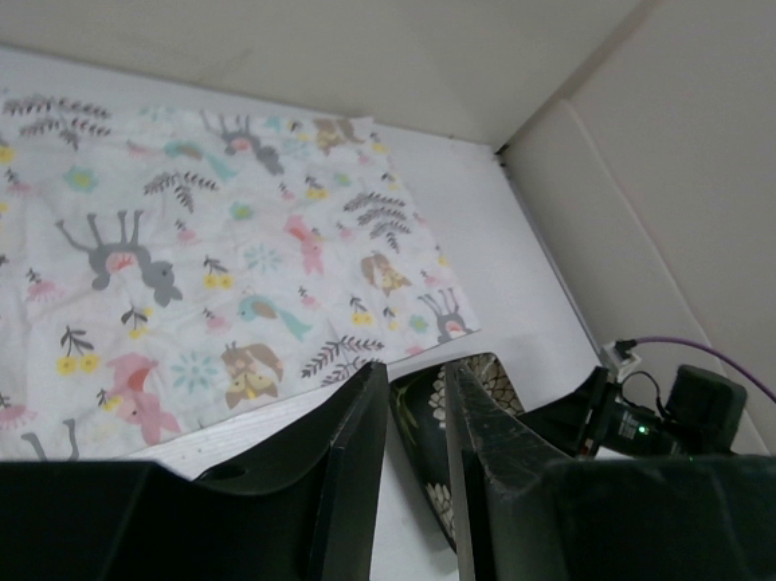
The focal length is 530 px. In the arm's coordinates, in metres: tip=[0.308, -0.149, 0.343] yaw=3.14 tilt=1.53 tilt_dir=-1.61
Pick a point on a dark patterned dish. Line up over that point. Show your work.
Dark patterned dish: pixel (419, 392)
Going straight down, the gripper lands at: (151, 563)
Offset right in the image ≈ 0.205 m
Offset up in the image ≈ 0.182 m
Image right, in the arm's axes = (cos(yaw), sin(yaw)) = (cos(3.14), sin(3.14)) = (-1.000, 0.002)
Image up, in the arm's axes = (-sin(yaw), cos(yaw)) = (-0.002, -1.000)
Move = offset right * image right + offset up * image up = 0.205 * (-1.000, 0.002) + 0.182 * (-0.002, -1.000) = (-0.205, -0.182) m
New position = tip + move = (0.308, -0.149) + (-0.205, -0.182) = (0.103, -0.331) m
Length of the move = sqrt((-0.205)^2 + (-0.182)^2) = 0.274 m
Lined up to begin with (within 0.02 m)? 0.274 >= 0.02, so no
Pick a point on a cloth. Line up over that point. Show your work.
Cloth: pixel (207, 266)
Going straight down, the gripper lands at: (151, 563)
Offset right in the image ≈ -0.025 m (measured in the arm's xy plane; from this camera angle, the point appears right of the landing spot)
Offset up in the image ≈ 0.260 m
Image right, in the arm's axes = (cos(yaw), sin(yaw)) = (cos(3.14), sin(3.14)) = (-1.000, 0.002)
Image up, in the arm's axes = (-sin(yaw), cos(yaw)) = (-0.002, -1.000)
Move = offset right * image right + offset up * image up = -0.025 * (-1.000, 0.002) + 0.260 * (-0.002, -1.000) = (0.024, -0.260) m
New position = tip + move = (0.308, -0.149) + (0.024, -0.260) = (0.332, -0.409) m
Length of the move = sqrt(0.024^2 + (-0.260)^2) = 0.261 m
Lined up to begin with (within 0.02 m)? 0.261 >= 0.02, so no
